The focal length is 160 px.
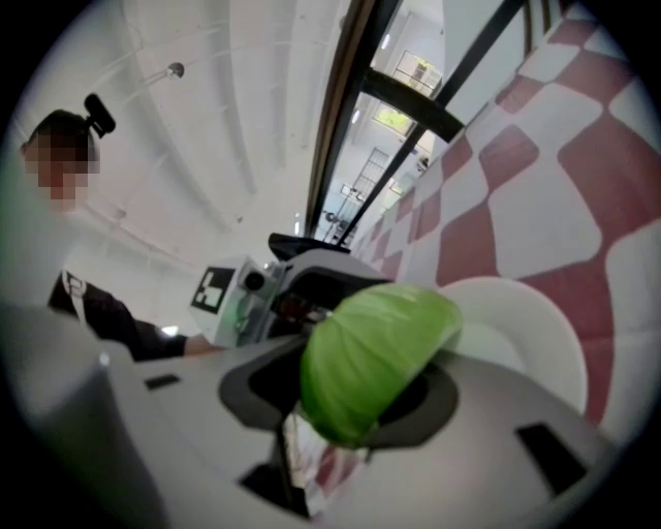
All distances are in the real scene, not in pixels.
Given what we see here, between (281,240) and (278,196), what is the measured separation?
4682 mm

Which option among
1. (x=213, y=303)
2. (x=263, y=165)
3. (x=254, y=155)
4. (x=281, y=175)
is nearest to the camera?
(x=213, y=303)

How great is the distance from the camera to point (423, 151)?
6158mm

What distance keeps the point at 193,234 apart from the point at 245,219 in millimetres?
1674

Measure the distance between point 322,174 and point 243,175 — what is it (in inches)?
178.86

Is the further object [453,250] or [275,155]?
[275,155]

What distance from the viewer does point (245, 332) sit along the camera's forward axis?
0.425 feet

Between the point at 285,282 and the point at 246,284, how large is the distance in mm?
39

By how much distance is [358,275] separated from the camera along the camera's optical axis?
0.120 metres

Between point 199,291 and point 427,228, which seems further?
point 427,228

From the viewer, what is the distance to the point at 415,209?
25.7 cm

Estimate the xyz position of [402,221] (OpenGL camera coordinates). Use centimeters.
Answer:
(13.6, 7.6, -29.2)

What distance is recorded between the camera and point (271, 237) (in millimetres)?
808

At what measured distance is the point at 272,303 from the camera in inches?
5.79

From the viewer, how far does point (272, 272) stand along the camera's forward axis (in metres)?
0.153

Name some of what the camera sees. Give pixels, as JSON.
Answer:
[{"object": "dish", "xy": [529, 321]}, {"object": "vegetable", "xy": [371, 352]}]

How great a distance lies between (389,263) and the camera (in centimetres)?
26.1

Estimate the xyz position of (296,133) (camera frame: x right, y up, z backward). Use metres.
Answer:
(-1.254, 4.276, -4.365)
